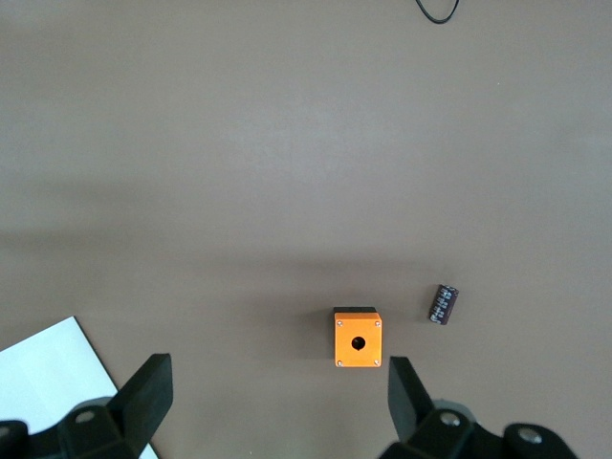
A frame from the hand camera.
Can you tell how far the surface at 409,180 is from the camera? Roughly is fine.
0.61 m
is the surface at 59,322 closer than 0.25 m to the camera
no
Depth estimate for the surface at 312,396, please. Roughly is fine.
0.66 m
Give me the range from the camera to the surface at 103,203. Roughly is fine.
0.62 m
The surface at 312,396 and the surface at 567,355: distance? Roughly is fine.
0.46 m
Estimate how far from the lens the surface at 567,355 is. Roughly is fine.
0.64 m
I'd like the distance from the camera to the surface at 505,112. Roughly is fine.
0.60 m
